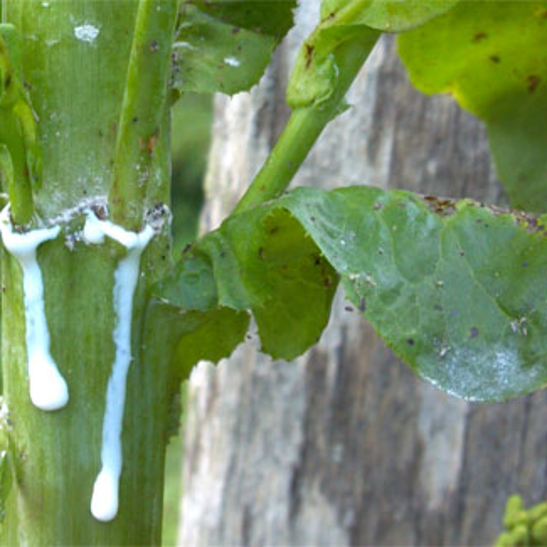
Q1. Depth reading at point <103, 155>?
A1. Roughly 28cm.

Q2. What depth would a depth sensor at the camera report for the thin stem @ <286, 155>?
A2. Roughly 28cm.

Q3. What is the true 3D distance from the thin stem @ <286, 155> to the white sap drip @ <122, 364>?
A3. Roughly 5cm.

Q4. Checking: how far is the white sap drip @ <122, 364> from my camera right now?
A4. Roughly 28cm.

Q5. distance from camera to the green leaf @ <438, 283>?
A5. Roughly 27cm.

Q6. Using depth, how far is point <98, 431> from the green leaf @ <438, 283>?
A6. Roughly 7cm.

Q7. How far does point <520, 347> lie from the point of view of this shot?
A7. Roughly 27cm.

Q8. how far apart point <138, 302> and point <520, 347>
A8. Roughly 7cm.

